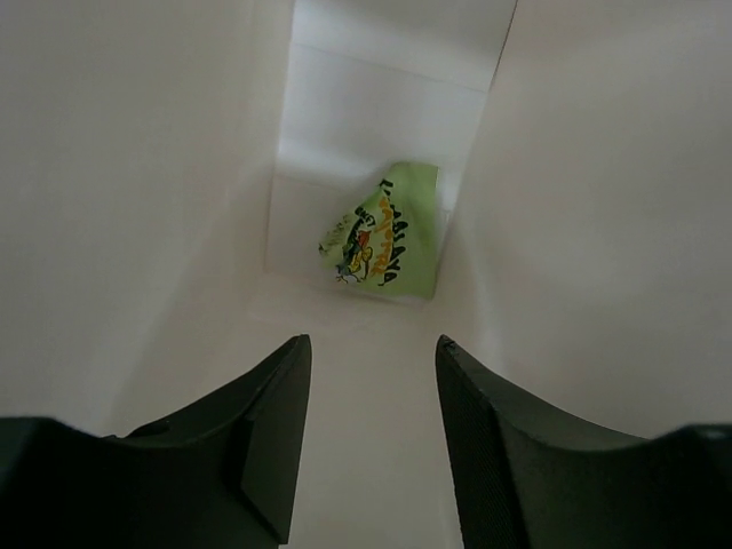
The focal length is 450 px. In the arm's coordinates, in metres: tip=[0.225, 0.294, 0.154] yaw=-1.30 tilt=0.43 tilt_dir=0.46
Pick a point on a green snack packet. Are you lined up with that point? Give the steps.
Green snack packet: pixel (386, 243)
Spot straight below the gripper: (393, 213)
Error right in the image ≈ -0.005 m
Error up in the image ≈ -0.018 m
Image right, in the arm's axes = (cos(yaw), sin(yaw)) = (cos(-1.30), sin(-1.30)) = (0.267, -0.964)
Image up, in the arm's axes = (-sin(yaw), cos(yaw)) = (0.964, 0.267)
Move = error right · image right + error up · image up = -0.005 · (0.267, -0.964) + (-0.018) · (0.964, 0.267) = (-0.019, 0.000) m
Goal = tip + move = (0.225, 0.294) + (-0.019, 0.000) = (0.206, 0.294) m
Distance to move = √((-0.019)² + 0.000²) = 0.019 m
Lined up (within 0.02 m)? 0.019 < 0.02, so yes
